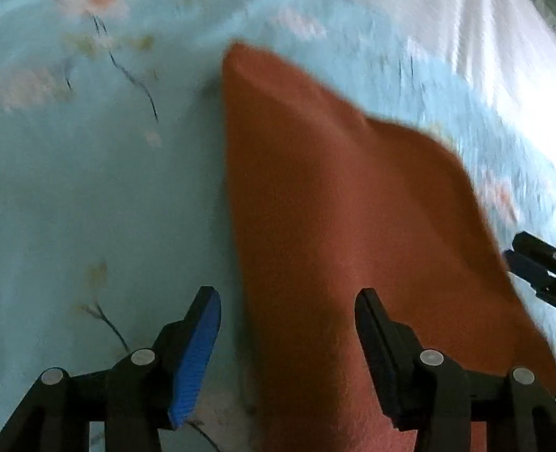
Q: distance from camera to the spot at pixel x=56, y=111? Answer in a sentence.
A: The spot at pixel x=56, y=111 appears at a camera distance of 6.8 inches.
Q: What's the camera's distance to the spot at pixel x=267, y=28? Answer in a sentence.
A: From where the picture was taken, the spot at pixel x=267, y=28 is about 12.6 inches away.
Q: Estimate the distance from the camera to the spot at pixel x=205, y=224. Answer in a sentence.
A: The camera sees the spot at pixel x=205, y=224 at a depth of 7.2 inches.
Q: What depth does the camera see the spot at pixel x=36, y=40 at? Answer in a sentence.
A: The camera's distance to the spot at pixel x=36, y=40 comes out to 7.3 inches.
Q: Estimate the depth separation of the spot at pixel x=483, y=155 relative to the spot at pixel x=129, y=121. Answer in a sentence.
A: Behind the spot at pixel x=129, y=121, at a greater camera distance, sits the spot at pixel x=483, y=155, by 9.1 inches.
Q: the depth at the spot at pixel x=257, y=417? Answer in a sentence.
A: The spot at pixel x=257, y=417 has a depth from the camera of 5.4 inches.
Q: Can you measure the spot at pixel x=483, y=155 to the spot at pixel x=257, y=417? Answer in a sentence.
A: From the spot at pixel x=483, y=155 to the spot at pixel x=257, y=417 it is 18.9 inches.
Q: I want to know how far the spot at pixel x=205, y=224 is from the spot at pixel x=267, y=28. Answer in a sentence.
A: The straight-line distance between the spot at pixel x=205, y=224 and the spot at pixel x=267, y=28 is 10.2 inches.
